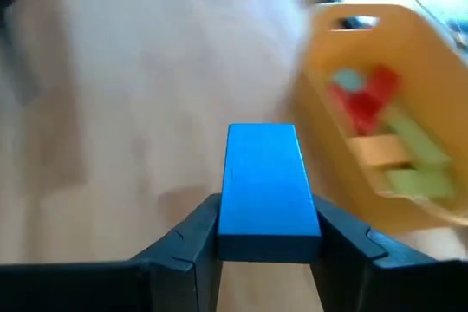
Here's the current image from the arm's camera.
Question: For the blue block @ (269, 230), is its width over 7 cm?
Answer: nope

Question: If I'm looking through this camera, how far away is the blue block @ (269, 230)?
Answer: Approximately 7.9 cm.

